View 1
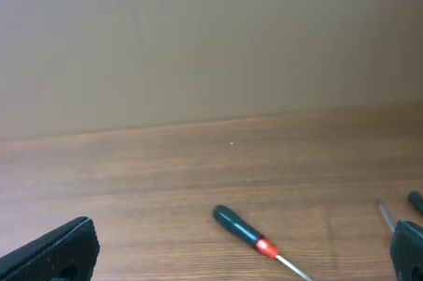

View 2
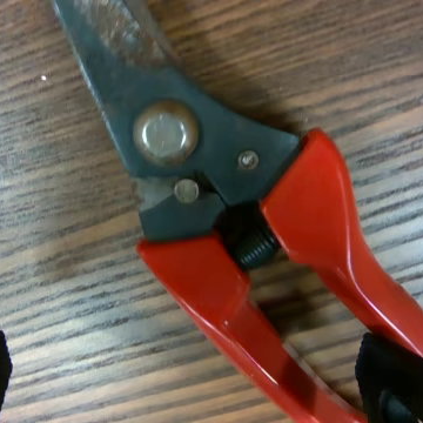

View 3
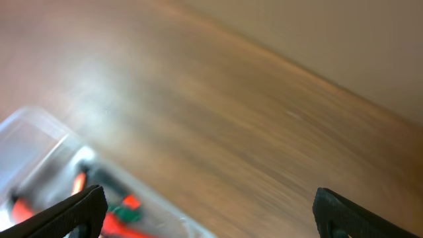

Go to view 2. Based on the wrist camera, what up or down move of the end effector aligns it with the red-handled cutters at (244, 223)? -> Up by 0.030 m
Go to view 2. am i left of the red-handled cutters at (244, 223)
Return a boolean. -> True
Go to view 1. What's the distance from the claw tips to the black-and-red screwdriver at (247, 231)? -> Roughly 0.249 m
